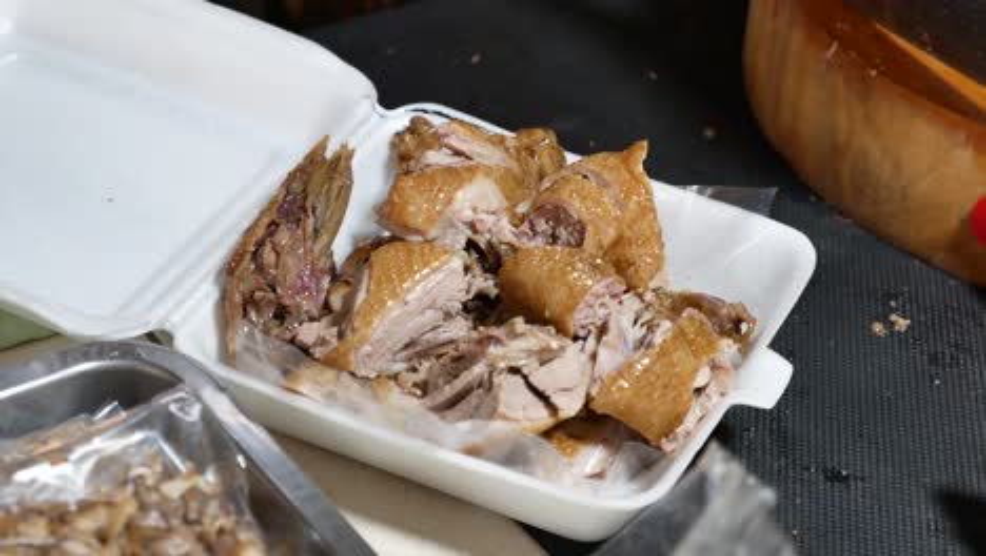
Any idea how wide the sliced duck thigh near [515, 378] is? Use a full sentence. -> The width of the sliced duck thigh near [515, 378] is 3.3 cm.
